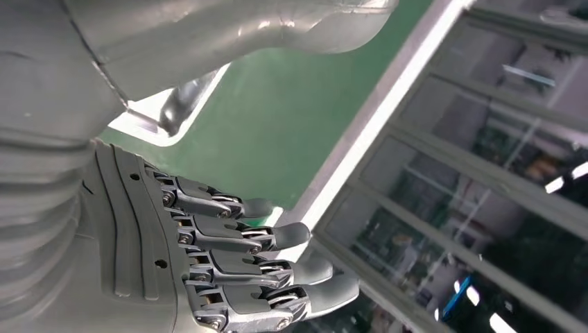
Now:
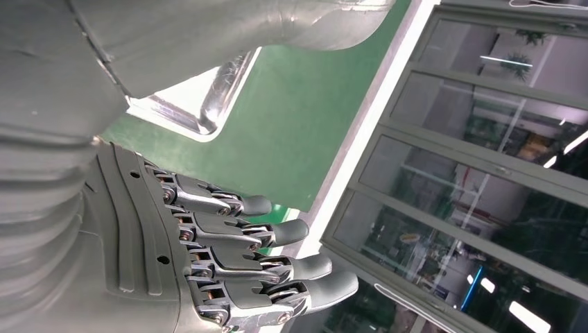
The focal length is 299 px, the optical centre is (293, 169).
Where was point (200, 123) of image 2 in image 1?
[161, 126]
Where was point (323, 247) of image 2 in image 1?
[313, 239]
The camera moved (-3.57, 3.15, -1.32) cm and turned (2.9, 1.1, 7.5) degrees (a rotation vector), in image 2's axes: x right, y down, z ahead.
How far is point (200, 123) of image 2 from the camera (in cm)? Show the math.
Same point in image 1: (161, 126)
Lens distortion: small
Corrected for the turn = (161, 126) rotated by (-2.9, -1.1, -7.5) degrees = (151, 159)
Shift in x = 151 - 200 = -49 px
Pixels from centre = 151 - 293 = -142 px
Depth = (focal length · move right - pixels from centre · move ahead) / shift = (299 · (-3.57) - (-142) · (-1.32)) / (-49) = (-1067.43 - 187.44) / (-49) = -1254.87 / (-49) = 25.6 cm
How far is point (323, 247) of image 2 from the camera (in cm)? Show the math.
Same point in image 1: (313, 239)
Lens distortion: small
Corrected for the turn = (313, 239) rotated by (-2.9, -1.1, -7.5) degrees = (318, 252)
Shift in x = 318 - 323 = -5 px, too small to triangulate
Depth by eye ≈ 252.7 cm
